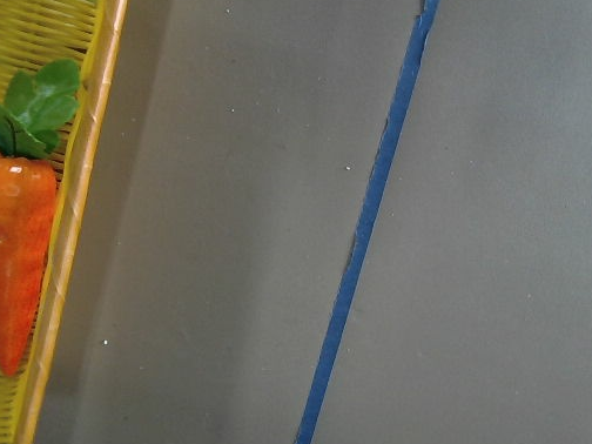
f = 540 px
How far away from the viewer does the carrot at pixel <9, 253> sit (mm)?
Around 313 mm.

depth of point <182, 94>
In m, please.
The depth is 0.327 m.

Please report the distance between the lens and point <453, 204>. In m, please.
About 0.326 m from the camera.

